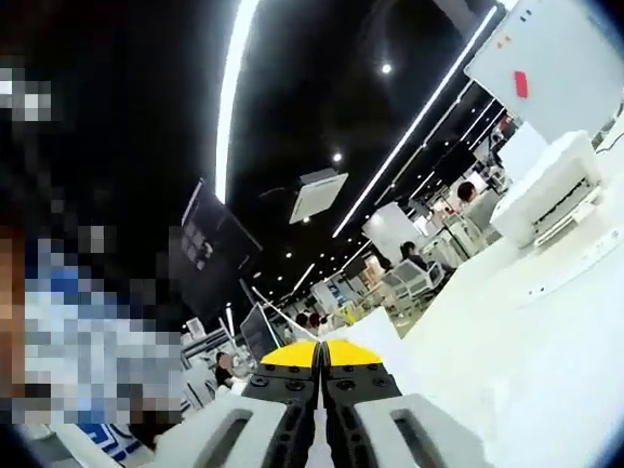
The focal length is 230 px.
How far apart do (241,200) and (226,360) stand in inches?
98.49

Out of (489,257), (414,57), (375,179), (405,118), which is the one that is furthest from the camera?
(375,179)

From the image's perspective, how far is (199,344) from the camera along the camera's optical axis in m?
3.95

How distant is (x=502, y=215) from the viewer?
0.47 m

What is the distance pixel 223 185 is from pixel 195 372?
3.43 m

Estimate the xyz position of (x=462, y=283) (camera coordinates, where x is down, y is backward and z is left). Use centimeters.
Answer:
(18.7, -71.3, -56.9)

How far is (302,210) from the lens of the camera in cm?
369.5

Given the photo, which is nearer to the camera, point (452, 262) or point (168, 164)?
point (168, 164)

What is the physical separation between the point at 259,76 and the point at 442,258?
3393 mm

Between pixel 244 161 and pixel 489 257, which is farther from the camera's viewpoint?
pixel 244 161

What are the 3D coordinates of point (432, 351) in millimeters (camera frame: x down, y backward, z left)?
(283, -438, -287)

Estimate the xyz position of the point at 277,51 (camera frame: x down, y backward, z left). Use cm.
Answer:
(-170.4, -159.7, 33.7)

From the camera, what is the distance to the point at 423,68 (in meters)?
2.57

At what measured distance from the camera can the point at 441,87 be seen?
110.84 inches

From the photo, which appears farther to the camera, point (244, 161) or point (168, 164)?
point (244, 161)

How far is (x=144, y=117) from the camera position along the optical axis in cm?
137.9

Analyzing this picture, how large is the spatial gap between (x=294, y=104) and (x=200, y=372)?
4.52m

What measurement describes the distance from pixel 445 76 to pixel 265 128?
3.14 m

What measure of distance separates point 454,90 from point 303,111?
12.218 feet

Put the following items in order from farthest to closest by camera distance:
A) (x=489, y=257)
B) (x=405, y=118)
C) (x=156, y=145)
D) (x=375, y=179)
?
1. (x=375, y=179)
2. (x=405, y=118)
3. (x=156, y=145)
4. (x=489, y=257)

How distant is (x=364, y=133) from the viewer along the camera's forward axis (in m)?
3.36

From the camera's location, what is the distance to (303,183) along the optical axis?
3226mm

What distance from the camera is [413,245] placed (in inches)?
121.53
